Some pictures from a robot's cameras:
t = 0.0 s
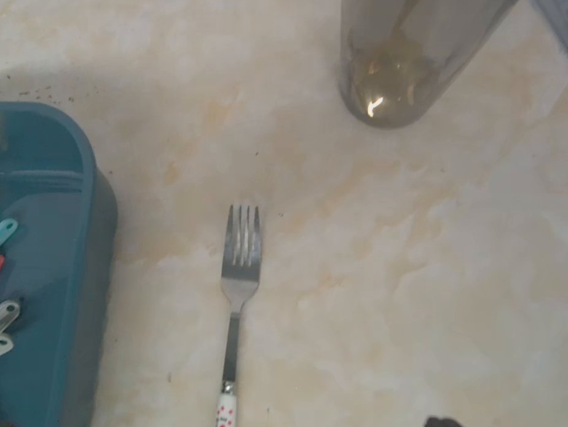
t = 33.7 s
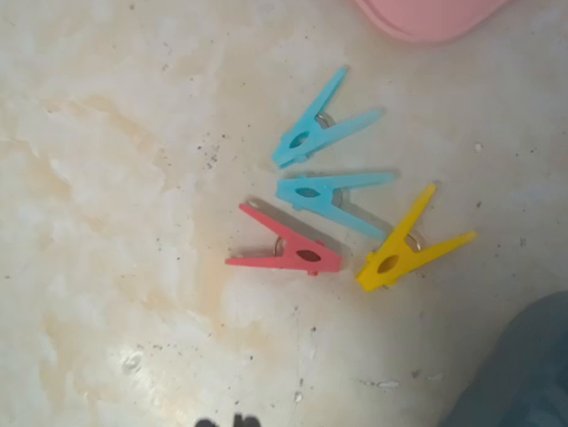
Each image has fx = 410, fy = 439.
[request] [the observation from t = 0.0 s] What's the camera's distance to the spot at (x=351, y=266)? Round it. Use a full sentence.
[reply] The range from the camera to the spot at (x=351, y=266) is 25 cm.
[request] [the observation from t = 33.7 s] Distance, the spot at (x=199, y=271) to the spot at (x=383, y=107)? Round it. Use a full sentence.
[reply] The spot at (x=199, y=271) and the spot at (x=383, y=107) are 12 cm apart.
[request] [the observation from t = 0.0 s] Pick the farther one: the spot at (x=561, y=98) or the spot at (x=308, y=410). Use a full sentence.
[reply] For the spot at (x=561, y=98) versus the spot at (x=308, y=410), the deeper object is the spot at (x=561, y=98).
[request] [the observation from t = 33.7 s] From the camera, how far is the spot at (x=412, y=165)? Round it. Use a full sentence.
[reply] Measured from the camera, the spot at (x=412, y=165) is 21 cm away.
